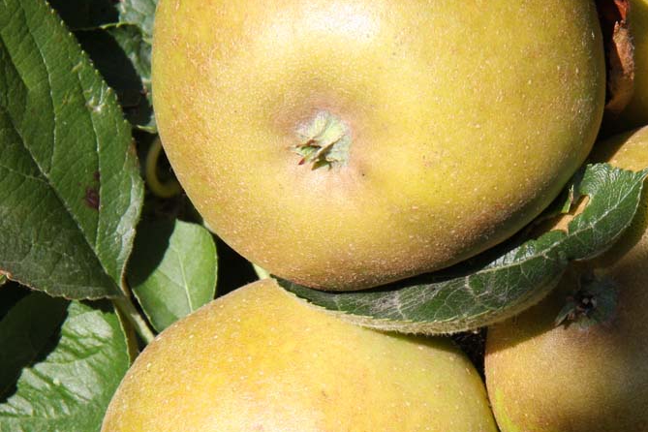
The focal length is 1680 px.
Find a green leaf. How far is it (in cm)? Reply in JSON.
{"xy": [499, 274], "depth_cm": 27.9}
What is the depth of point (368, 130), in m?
0.27
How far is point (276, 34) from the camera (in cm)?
26.1
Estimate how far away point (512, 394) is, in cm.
29.4
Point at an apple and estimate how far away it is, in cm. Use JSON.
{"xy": [373, 61], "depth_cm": 26.1}
